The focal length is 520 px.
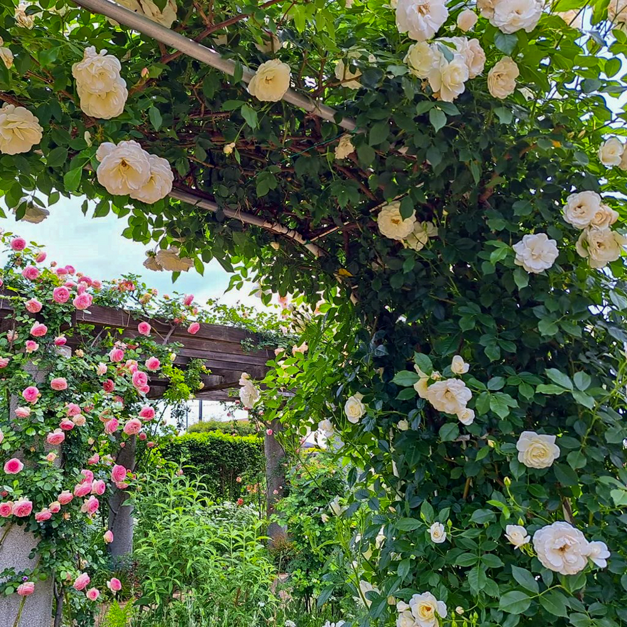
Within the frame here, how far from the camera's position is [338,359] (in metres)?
1.42

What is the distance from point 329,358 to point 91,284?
242 centimetres

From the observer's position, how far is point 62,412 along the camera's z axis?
2.87 meters

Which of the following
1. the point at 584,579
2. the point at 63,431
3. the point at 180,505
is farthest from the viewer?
the point at 180,505

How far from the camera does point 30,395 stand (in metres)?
2.78

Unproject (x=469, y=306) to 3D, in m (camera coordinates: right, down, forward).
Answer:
(0.32, -0.01, 1.04)

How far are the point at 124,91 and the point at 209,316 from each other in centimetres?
398

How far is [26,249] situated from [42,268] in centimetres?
16

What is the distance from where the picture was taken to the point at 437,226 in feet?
3.78

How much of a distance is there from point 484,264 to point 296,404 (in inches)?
29.3

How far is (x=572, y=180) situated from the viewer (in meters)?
1.06

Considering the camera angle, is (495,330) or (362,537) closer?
(495,330)

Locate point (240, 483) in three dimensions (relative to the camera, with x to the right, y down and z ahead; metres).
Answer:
(-1.01, 2.34, 7.12)

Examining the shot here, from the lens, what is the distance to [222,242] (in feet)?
4.18

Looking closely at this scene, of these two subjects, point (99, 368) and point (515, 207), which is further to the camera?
point (99, 368)

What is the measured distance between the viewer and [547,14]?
965 mm

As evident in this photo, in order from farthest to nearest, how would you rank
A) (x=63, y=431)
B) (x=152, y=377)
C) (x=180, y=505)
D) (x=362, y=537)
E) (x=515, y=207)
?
(x=152, y=377), (x=180, y=505), (x=63, y=431), (x=362, y=537), (x=515, y=207)

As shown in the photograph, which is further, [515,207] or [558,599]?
[515,207]

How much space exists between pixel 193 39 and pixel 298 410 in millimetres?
1036

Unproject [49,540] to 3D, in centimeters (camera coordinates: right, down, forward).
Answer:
(-141, 121, 275)

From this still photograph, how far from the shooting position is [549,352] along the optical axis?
108 centimetres

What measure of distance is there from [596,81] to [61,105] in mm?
950

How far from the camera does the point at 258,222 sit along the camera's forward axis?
1275 mm
